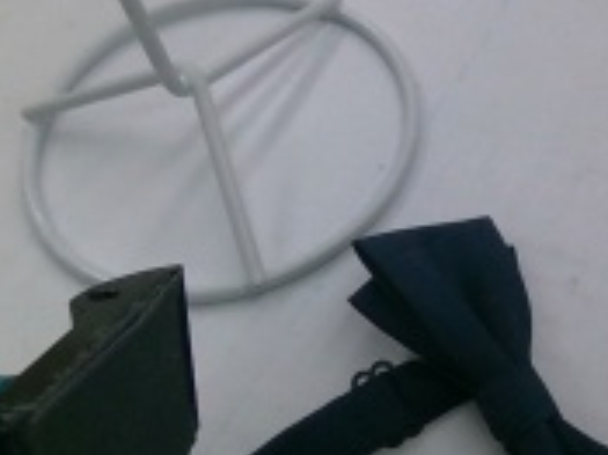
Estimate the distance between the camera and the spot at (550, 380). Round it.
20 cm
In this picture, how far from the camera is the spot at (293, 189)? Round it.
25 cm
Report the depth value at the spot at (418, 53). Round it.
28 cm
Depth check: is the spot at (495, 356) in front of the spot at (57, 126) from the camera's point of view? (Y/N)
Y
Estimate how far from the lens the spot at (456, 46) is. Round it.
28 cm
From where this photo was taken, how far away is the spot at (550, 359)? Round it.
20 cm
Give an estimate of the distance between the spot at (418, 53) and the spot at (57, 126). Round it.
13 cm
